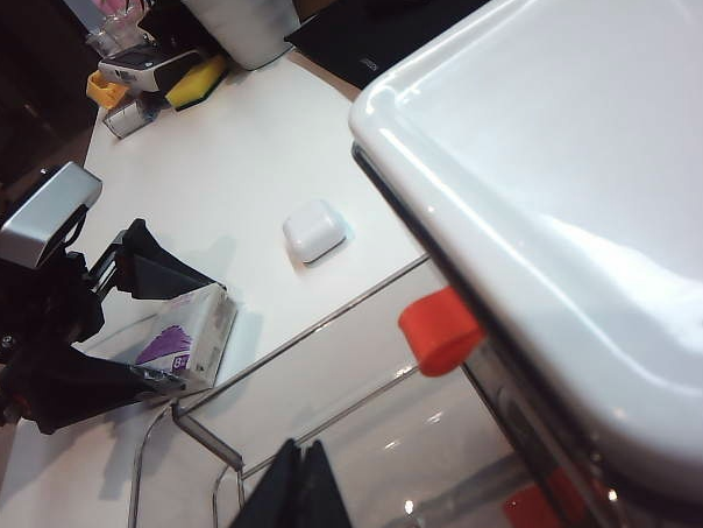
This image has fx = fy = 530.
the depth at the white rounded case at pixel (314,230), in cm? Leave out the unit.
38.4

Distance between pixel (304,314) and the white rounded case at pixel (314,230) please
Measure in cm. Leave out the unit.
6.5

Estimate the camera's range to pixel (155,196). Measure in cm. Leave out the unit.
65.9

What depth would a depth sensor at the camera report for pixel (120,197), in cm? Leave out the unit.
72.3

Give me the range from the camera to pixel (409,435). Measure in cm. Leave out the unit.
25.4

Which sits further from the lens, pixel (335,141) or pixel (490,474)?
pixel (335,141)

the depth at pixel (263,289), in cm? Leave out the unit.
40.0

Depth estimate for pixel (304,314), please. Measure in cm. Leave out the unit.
35.6

